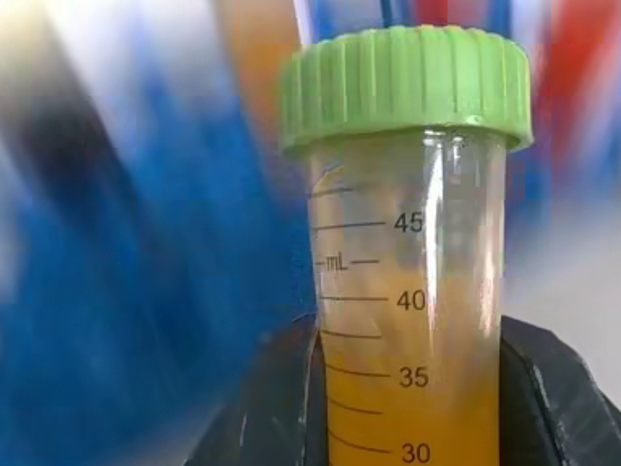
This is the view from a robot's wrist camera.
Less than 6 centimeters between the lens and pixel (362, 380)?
No
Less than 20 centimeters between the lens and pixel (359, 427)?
Yes
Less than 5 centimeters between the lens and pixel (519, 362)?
No
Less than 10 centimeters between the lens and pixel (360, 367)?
Yes
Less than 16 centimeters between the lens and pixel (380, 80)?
Yes
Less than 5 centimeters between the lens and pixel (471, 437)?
No
